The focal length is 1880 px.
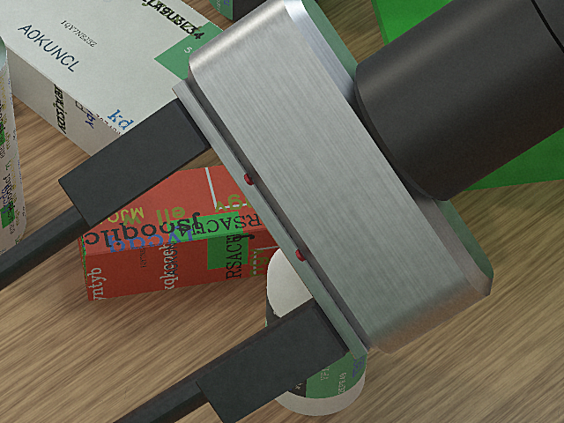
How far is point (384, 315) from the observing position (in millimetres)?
689

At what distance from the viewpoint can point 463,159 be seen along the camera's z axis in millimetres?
658

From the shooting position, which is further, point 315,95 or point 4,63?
point 4,63

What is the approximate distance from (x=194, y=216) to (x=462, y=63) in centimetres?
33.8

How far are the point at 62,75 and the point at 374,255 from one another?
383 mm

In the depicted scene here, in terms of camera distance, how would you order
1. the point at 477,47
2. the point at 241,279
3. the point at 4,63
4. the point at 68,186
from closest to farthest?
the point at 477,47 → the point at 68,186 → the point at 4,63 → the point at 241,279

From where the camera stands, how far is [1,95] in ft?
2.979

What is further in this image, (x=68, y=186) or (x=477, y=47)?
(x=68, y=186)

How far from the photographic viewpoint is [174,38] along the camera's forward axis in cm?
104.5

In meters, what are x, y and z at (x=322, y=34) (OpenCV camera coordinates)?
(0.015, -0.064, 0.677)

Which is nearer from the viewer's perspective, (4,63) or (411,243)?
(411,243)

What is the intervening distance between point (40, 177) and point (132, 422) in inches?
12.70

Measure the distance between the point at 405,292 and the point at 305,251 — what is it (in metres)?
0.040

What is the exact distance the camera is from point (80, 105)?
3.320 ft

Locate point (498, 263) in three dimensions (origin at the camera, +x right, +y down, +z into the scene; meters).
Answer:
(0.115, 0.027, 0.997)

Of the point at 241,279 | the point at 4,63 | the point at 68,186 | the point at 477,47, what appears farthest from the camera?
the point at 241,279

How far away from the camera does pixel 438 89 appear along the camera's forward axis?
2.128 ft

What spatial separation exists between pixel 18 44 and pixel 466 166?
43.9 cm

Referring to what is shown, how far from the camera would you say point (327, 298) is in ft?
2.286

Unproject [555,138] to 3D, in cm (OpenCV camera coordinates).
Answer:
(14.7, -3.9, 100.9)

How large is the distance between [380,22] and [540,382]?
0.264 m

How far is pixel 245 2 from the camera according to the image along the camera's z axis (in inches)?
42.78

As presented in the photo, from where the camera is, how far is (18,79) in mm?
1050
